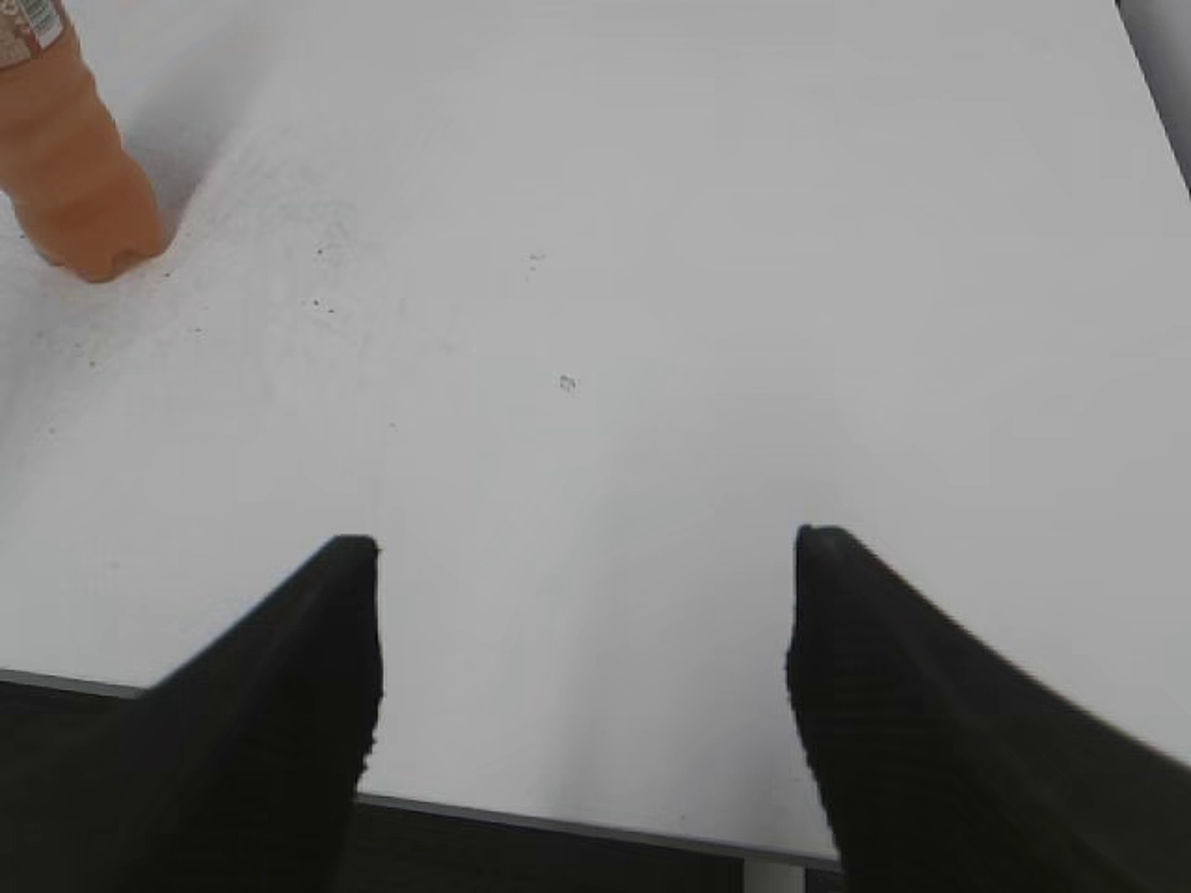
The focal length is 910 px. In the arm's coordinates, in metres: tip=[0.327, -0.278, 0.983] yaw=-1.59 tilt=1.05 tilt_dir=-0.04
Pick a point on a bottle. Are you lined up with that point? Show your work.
Bottle: pixel (84, 203)
Going straight down, the gripper lands at: (555, 884)
Offset right in the picture ≈ -0.219 m
Offset up in the picture ≈ 0.280 m
Picture right, in the arm's axes = (cos(yaw), sin(yaw)) = (cos(-1.59), sin(-1.59)) = (-0.019, -1.000)
Picture up, in the arm's axes = (-sin(yaw), cos(yaw)) = (1.000, -0.019)
Move = offset right × picture right + offset up × picture up = -0.219 × (-0.019, -1.000) + 0.280 × (1.000, -0.019) = (0.284, 0.214) m
Target = tip + move = (0.327, -0.278) + (0.284, 0.214) = (0.611, -0.064) m
Distance to move = √(0.284² + 0.214²) = 0.356 m
Lined up (within 0.02 m)? 0.356 ≥ 0.02, so no
